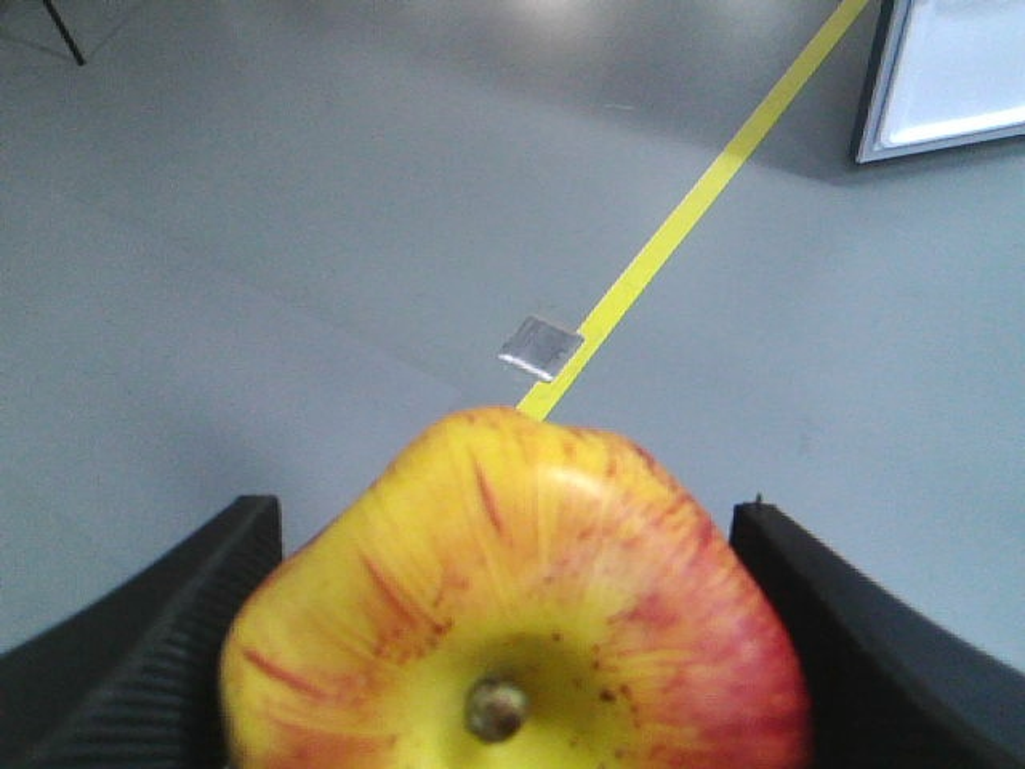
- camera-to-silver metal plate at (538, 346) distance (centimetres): 141.4
